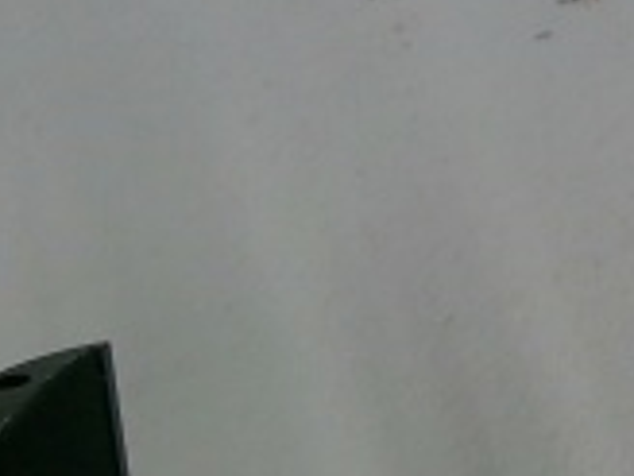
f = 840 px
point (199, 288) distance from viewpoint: 0.237 m
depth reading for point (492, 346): 0.219 m
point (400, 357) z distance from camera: 0.222 m
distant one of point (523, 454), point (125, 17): point (125, 17)
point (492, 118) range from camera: 0.238 m
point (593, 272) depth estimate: 0.221 m
